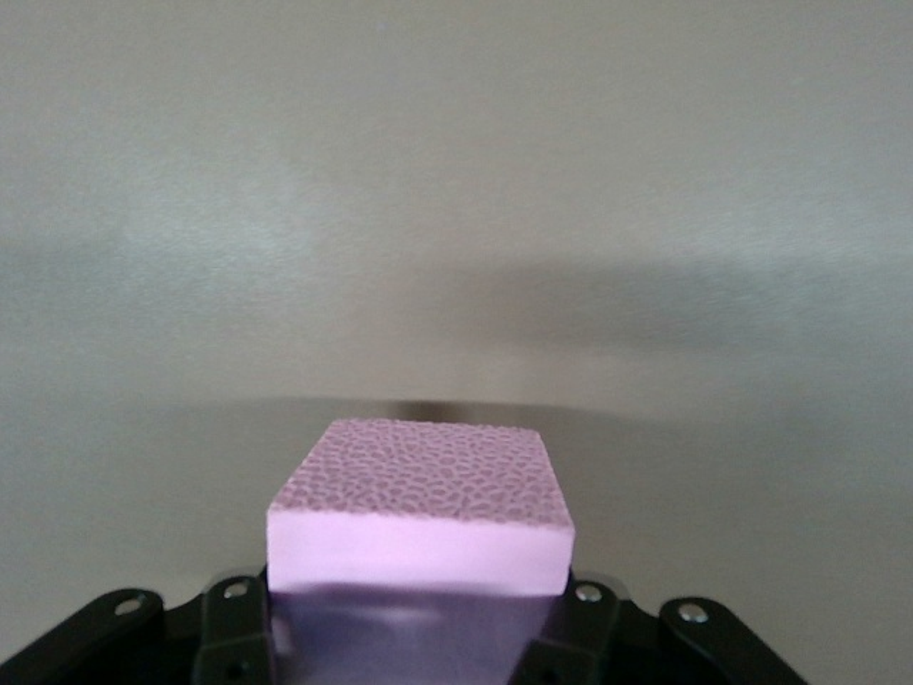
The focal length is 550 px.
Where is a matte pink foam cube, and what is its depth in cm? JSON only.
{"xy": [448, 507], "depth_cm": 11.2}
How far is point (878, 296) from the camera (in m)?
0.20
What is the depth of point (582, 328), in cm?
20.0
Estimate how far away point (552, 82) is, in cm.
18.8
